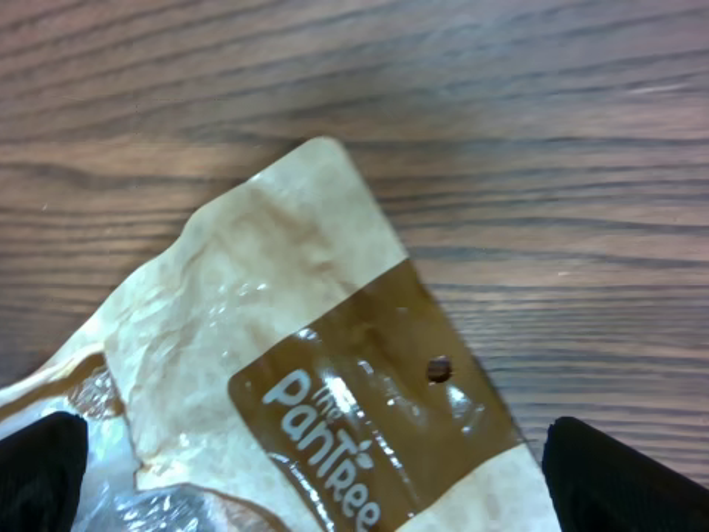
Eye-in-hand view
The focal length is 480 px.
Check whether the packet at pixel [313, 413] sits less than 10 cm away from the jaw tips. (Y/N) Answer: Y
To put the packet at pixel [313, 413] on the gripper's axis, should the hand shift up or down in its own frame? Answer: down
